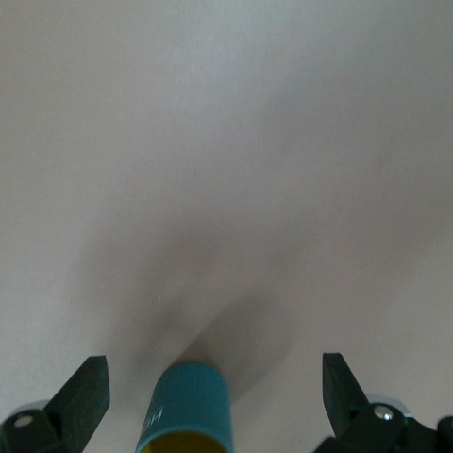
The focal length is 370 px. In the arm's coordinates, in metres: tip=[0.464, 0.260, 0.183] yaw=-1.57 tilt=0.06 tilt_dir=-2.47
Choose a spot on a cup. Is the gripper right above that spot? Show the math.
Cup: at (187, 412)
Going straight down, the gripper lands at: (219, 259)
Offset right in the picture ≈ -0.025 m
Offset up in the picture ≈ -0.098 m
Picture right, in the arm's axes = (cos(yaw), sin(yaw)) = (cos(-1.57), sin(-1.57)) = (0.001, -1.000)
Picture up, in the arm's axes = (-sin(yaw), cos(yaw)) = (1.000, 0.001)
Move = offset right × picture right + offset up × picture up = -0.025 × (0.001, -1.000) + (-0.098) × (1.000, 0.001) = (-0.098, 0.025) m
Goal = tip + move = (0.464, 0.260) + (-0.098, 0.025) = (0.366, 0.285) m
Distance to move = √((-0.098)² + 0.025²) = 0.101 m
Lined up (within 0.02 m)? 0.101 ≥ 0.02, so no
